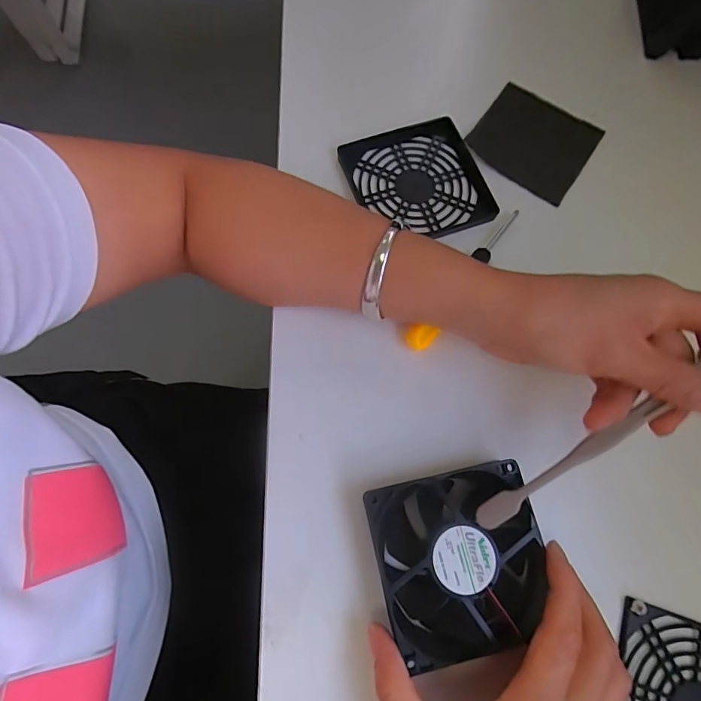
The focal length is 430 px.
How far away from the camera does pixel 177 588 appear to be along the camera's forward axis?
44.7 cm

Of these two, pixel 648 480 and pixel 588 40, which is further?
pixel 588 40

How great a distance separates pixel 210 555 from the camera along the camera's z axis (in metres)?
0.467

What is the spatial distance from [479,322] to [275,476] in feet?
0.514

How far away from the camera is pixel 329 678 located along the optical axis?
9.45 inches

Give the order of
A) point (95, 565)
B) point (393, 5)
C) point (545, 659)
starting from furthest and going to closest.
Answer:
point (393, 5) > point (95, 565) > point (545, 659)

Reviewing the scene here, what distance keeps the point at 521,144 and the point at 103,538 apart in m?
0.413

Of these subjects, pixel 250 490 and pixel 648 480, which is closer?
pixel 648 480

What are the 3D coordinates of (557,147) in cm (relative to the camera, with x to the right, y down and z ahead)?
(17.1, -16.7, 35.2)

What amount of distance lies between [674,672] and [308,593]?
21.2 centimetres

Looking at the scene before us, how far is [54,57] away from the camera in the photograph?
3.933 ft

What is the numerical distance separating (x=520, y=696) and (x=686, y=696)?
0.122m

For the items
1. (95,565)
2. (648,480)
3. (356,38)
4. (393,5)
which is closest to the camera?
(95,565)

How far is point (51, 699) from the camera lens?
0.205m

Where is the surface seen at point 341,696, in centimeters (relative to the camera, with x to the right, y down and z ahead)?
(-0.5, 19.3, 23.8)

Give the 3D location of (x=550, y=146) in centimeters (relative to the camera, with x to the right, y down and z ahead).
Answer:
(16.5, -16.9, 35.3)

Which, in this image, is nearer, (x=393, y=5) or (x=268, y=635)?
(x=268, y=635)

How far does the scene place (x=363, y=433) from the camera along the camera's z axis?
28.0cm

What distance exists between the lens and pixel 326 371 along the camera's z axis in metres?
0.290

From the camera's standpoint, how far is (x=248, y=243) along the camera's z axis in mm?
256

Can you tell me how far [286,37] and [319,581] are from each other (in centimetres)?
68.9

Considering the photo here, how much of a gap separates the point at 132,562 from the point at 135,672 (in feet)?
0.296

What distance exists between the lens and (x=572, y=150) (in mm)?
350
